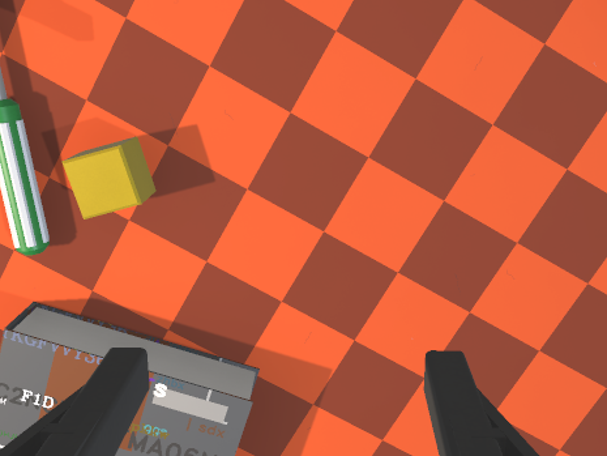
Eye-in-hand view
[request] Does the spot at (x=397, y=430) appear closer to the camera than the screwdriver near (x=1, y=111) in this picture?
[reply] No.
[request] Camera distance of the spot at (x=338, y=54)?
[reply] About 29.5 cm.
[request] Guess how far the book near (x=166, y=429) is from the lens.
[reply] About 31.7 cm.
